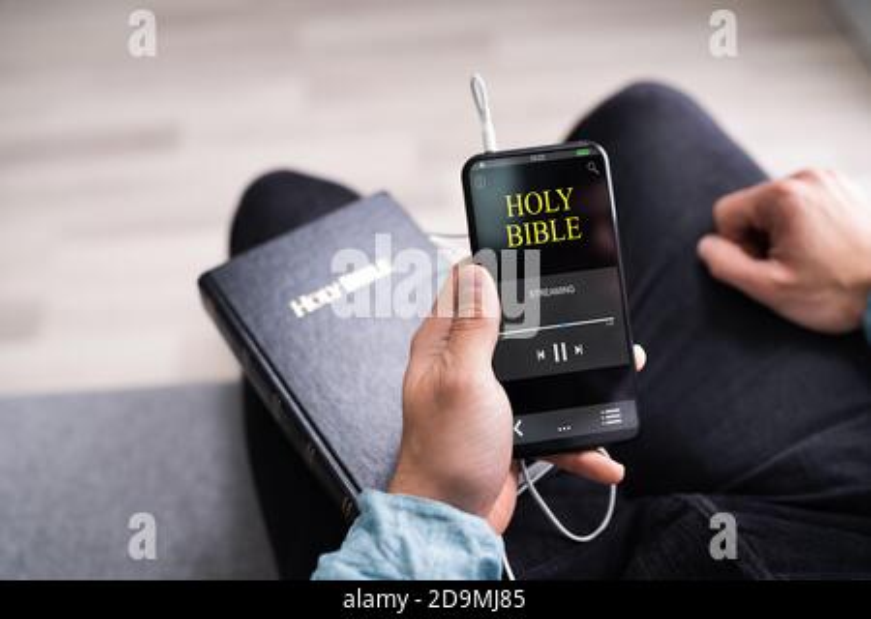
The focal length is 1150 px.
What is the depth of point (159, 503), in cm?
74.4
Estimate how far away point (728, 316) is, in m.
0.66
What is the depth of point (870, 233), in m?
0.64
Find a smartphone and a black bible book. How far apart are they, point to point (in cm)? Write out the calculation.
Smartphone: at (556, 293), depth ≈ 58.4 cm
Black bible book: at (331, 333), depth ≈ 61.9 cm
Difference across the image ≈ 11.9 cm
Depth difference = 61.9 - 58.4 = 3.5 cm
Total distance = √(difference across the image² + depth difference²) = √(11.9² + 3.5²) = 12.4 cm
